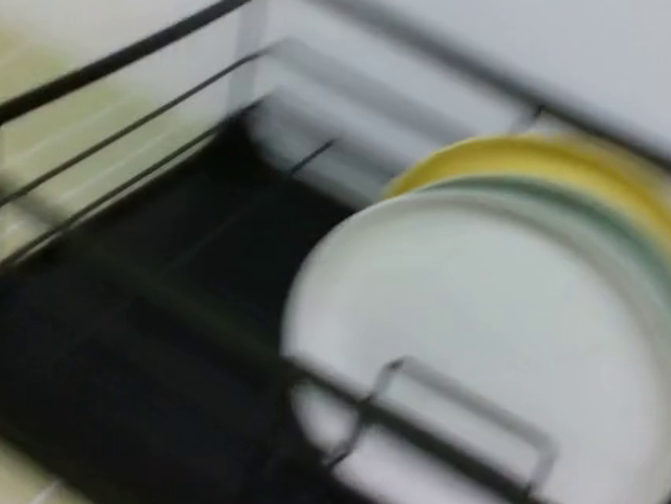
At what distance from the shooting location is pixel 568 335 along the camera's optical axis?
1.304 ft

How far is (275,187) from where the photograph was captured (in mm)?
630

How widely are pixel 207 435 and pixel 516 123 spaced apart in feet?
0.840

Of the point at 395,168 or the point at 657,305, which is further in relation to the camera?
the point at 395,168

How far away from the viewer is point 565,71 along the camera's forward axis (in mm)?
531

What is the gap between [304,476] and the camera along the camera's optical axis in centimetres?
46.9

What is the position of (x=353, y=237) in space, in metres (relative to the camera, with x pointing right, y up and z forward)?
(0.008, 0.006, 0.428)

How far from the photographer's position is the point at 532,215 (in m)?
0.380

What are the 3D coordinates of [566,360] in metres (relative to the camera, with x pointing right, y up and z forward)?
(0.098, -0.046, 0.402)

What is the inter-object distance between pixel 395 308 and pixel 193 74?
0.303m

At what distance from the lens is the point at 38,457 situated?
0.455 m

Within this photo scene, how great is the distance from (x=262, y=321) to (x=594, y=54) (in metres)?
0.237

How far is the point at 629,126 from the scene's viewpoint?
53.1cm

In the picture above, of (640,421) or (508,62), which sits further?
(508,62)

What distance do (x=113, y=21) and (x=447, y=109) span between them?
241mm

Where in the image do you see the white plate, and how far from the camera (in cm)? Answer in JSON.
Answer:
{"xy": [486, 333], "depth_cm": 41.4}

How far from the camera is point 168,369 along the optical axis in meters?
0.507
